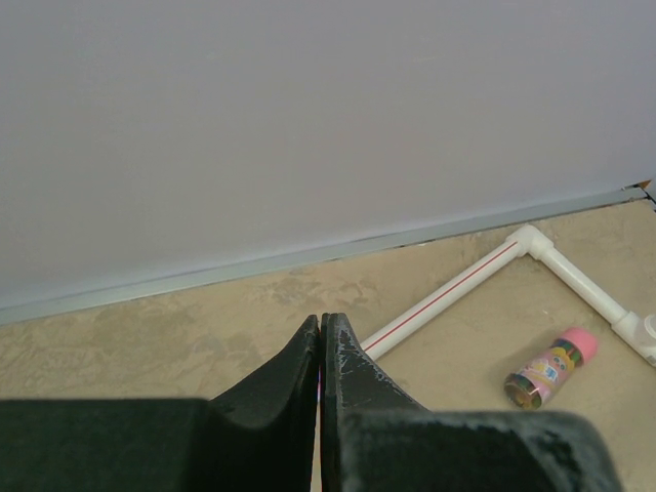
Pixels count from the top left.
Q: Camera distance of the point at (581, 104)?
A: 20.9 in, roughly.
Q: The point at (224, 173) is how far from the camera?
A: 18.4 in.
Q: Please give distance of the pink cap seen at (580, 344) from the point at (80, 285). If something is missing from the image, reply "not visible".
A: ~23.4 in
